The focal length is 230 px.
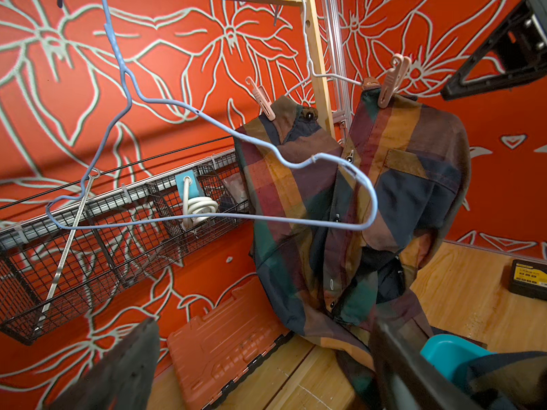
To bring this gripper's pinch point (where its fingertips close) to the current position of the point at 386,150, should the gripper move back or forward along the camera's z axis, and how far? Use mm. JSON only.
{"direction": "forward", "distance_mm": 220}

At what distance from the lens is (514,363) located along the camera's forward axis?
29.8 cm

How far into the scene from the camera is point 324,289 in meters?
0.394

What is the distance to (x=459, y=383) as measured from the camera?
338mm

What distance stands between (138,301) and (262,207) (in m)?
0.365

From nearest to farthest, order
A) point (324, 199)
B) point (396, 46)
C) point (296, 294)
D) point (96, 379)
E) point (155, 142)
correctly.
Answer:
1. point (96, 379)
2. point (324, 199)
3. point (296, 294)
4. point (155, 142)
5. point (396, 46)

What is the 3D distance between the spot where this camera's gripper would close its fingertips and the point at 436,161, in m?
0.288

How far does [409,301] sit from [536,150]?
468 millimetres

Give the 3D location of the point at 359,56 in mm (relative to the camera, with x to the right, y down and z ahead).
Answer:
(283, -461, 761)

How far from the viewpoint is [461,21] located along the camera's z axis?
55.8 cm

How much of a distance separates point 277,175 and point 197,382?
38.6 cm

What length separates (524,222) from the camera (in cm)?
62.1

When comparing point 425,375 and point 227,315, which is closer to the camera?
point 425,375

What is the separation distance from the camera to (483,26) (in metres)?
0.535

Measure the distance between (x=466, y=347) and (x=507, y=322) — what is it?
0.713 ft

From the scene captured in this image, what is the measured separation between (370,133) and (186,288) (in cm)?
52.3

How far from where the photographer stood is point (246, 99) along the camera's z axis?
611 mm

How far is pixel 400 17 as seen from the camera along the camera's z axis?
2.098 feet

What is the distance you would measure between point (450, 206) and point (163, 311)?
1.947 ft

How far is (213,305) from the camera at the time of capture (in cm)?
62.8

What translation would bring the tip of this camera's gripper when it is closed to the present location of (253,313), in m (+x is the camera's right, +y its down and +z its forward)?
(-0.044, 0.190, 0.449)

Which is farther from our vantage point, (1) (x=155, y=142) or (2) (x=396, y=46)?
(2) (x=396, y=46)

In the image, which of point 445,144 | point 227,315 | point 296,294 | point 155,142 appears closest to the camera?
point 445,144

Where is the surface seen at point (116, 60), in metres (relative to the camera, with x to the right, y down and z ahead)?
(-0.302, -0.259, 0.422)

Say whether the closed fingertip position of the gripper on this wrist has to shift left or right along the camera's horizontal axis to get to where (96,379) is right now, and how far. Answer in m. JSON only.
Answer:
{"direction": "left", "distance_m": 0.045}

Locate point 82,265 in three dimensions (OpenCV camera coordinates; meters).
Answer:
(-0.370, 0.110, 0.435)
